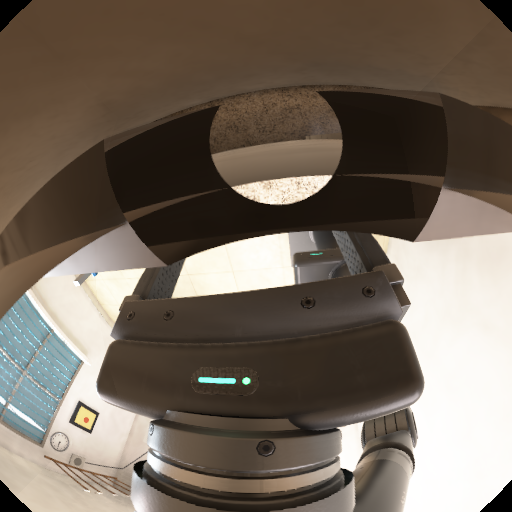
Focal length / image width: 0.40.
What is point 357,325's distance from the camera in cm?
5.3

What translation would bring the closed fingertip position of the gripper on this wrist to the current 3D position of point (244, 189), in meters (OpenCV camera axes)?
(-0.028, -0.146, 0.359)

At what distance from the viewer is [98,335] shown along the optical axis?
227.9 centimetres

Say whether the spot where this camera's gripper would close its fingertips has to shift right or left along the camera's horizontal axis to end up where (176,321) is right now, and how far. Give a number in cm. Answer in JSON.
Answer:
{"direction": "left", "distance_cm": 2.7}

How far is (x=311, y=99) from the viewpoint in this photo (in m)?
0.370

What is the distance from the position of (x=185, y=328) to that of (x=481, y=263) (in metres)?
1.097

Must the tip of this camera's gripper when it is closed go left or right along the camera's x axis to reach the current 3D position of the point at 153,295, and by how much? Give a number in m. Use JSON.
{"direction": "left", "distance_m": 0.057}

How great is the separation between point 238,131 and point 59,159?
1.582 ft

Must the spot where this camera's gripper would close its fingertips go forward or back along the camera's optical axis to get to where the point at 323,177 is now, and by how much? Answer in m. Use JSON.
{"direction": "forward", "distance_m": 0.320}

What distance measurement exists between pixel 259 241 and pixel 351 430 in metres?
2.938

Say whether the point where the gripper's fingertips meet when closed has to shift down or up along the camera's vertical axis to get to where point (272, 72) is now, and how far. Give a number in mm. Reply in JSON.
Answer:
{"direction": "up", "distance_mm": 300}

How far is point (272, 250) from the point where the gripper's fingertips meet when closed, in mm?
1519

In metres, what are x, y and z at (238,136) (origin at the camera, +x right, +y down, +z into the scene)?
(-0.042, -0.290, 0.438)

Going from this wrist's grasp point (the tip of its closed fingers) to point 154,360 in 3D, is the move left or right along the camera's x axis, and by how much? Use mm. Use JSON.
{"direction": "left", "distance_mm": 31}

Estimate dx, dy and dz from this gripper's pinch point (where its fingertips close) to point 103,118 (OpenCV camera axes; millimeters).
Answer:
(-278, -226, 88)

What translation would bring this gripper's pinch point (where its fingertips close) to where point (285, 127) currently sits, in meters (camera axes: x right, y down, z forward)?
(0.072, -0.279, 0.264)

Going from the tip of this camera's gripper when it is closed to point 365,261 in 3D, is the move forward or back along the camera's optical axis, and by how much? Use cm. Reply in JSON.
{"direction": "back", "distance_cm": 6.6}

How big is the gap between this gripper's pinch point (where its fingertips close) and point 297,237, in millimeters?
1133

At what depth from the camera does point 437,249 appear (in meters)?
0.844

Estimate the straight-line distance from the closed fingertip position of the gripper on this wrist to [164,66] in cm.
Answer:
23.7
